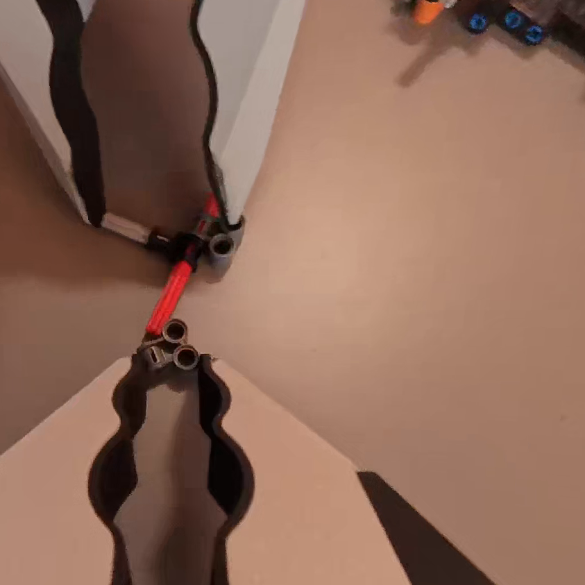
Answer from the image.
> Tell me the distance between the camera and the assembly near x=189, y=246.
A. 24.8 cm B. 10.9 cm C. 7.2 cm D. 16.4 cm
D.
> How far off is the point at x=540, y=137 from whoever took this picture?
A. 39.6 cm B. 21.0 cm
B.
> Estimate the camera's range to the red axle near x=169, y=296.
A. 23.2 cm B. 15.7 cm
B.
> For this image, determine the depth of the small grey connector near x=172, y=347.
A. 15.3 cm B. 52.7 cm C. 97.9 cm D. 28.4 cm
A.
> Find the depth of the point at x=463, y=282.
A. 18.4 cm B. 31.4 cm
A.
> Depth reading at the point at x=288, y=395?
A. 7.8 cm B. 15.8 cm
B.
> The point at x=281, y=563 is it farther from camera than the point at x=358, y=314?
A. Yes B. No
B.
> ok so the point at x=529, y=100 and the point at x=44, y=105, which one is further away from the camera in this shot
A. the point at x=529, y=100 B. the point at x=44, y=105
A.
